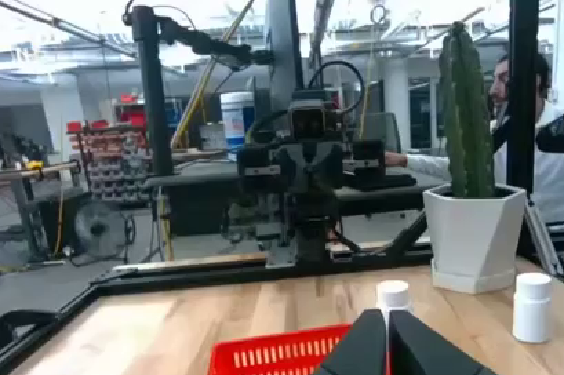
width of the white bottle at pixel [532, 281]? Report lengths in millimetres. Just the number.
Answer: 35
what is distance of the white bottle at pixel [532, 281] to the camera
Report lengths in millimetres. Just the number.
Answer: 477
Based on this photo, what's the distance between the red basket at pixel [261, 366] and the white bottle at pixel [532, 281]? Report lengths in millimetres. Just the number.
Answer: 295
